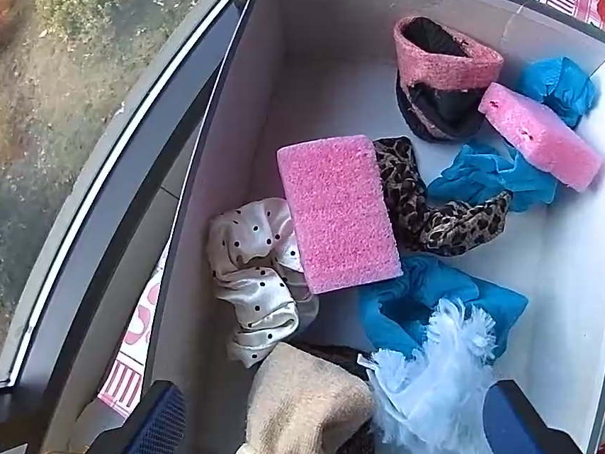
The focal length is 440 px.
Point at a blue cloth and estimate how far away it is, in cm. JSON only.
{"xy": [479, 172], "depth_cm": 23.4}
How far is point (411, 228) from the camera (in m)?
0.220
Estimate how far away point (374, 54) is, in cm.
26.6
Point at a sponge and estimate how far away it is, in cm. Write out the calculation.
Location: (334, 188)
Endpoints: (321, 140), (356, 285)
Apparent size = √((356 − 321)² + (285 − 140)²) = 149 px
Physical size ≈ 7.4 cm
Distance from the camera = focal length × physical size ÷ apparent size = 440 × 7.4 ÷ 149 = 21.9 cm
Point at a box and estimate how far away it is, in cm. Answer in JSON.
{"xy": [309, 59], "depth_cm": 27.8}
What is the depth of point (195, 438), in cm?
25.0
